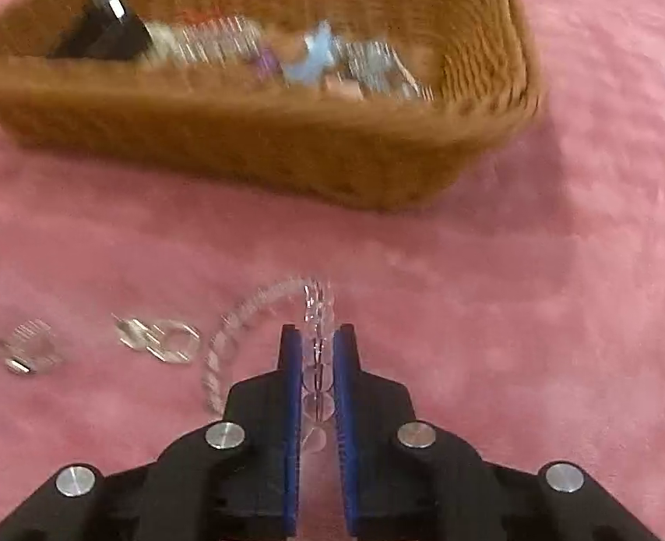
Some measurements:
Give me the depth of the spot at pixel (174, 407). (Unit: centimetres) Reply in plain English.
The estimated depth of the spot at pixel (174, 407) from the camera is 13.7 cm.
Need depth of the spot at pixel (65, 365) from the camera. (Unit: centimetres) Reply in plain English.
The spot at pixel (65, 365) sits 14.2 cm from the camera.
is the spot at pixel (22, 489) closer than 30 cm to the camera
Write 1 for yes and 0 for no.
1
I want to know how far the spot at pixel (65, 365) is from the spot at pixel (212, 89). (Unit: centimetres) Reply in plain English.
The actual distance between the spot at pixel (65, 365) and the spot at pixel (212, 89) is close to 10.3 cm.
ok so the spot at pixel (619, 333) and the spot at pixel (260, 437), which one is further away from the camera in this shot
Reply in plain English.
Looking at the spot at pixel (619, 333) and the spot at pixel (260, 437), the one further back is the spot at pixel (619, 333).
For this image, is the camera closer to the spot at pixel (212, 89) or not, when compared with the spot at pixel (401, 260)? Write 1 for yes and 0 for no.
1
